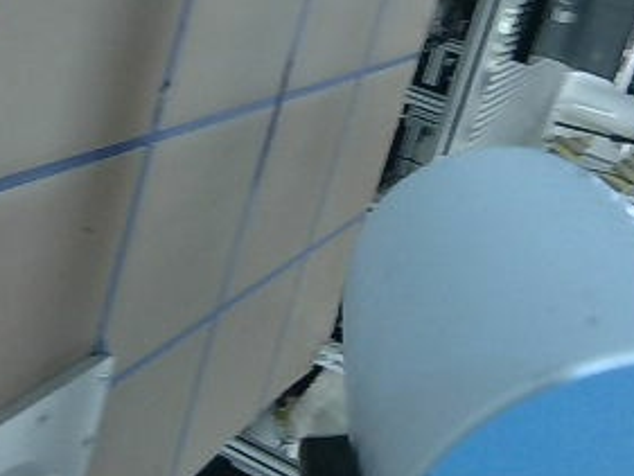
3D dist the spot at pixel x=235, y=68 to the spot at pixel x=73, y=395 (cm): 30.5
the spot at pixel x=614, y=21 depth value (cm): 210.0
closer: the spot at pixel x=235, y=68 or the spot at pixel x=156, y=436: spot at pixel x=235, y=68
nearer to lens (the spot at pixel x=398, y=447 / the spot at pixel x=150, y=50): spot at pixel x=398, y=447
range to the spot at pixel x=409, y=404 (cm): 15.0
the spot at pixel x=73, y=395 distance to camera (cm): 83.8
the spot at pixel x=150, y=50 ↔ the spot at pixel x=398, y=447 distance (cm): 64.5
